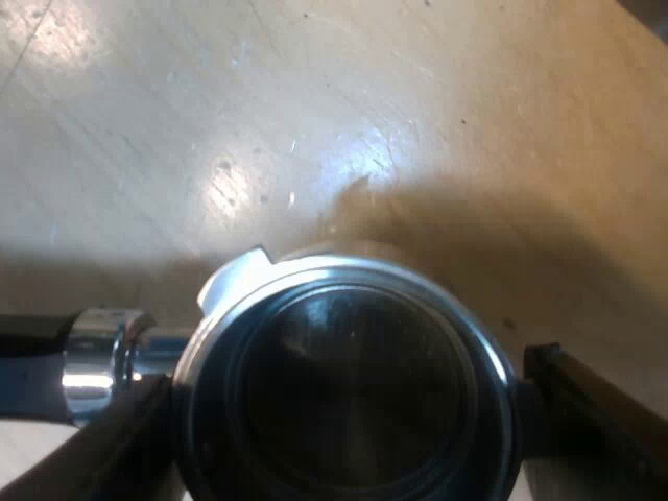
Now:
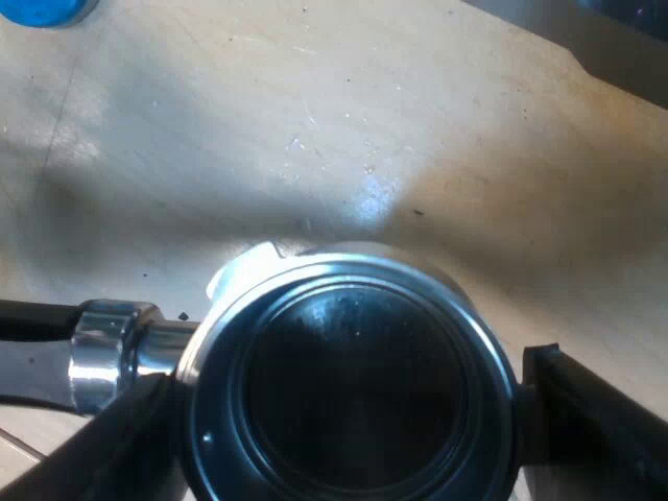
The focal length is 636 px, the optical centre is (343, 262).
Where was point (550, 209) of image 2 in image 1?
out of view
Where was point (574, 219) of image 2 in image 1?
out of view
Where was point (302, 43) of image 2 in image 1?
[405, 51]
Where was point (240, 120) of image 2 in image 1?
[286, 138]
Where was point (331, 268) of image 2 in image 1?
moved
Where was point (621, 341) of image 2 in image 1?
out of view
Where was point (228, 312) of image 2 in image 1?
moved
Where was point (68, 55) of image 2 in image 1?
out of view
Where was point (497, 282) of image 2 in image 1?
hidden
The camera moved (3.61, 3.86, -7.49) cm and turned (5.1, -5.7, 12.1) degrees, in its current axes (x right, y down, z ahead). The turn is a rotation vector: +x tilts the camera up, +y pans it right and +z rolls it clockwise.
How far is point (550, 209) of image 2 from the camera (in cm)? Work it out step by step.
Match in image 1: out of view, so can't triangulate
Estimated depth ~ 22.5 cm
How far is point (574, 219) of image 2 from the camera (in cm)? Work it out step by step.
Match in image 1: out of view, so can't triangulate
Estimated depth ~ 22.4 cm
